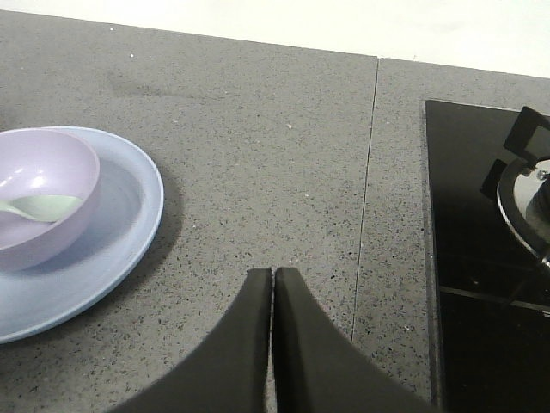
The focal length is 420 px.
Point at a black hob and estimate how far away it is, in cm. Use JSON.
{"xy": [493, 303], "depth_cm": 32.1}
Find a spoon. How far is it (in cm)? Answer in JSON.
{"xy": [45, 208], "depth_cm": 36.0}
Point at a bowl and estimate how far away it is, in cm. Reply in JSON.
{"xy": [43, 161], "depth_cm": 38.5}
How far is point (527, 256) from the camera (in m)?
0.354
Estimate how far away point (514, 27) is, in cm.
56.5
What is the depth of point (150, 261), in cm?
34.3
